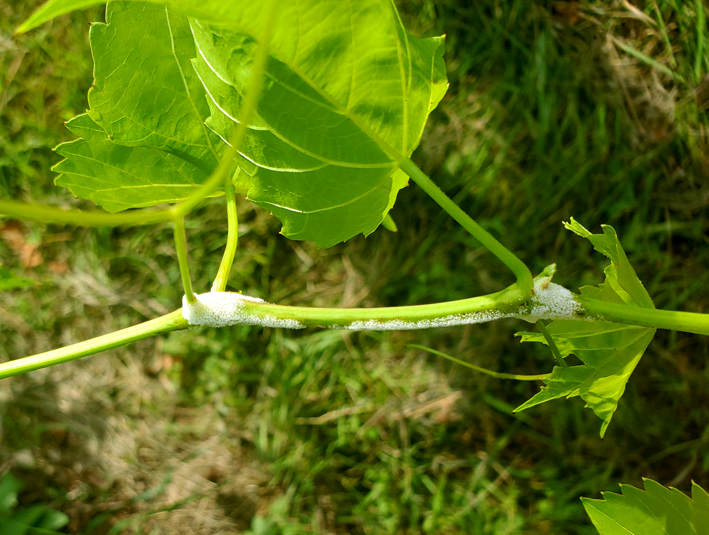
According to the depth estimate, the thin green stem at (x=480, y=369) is 8 inches from the camera.
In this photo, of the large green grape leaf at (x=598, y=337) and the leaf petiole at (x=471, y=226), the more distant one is the large green grape leaf.
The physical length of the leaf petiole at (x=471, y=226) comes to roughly 2 inches.
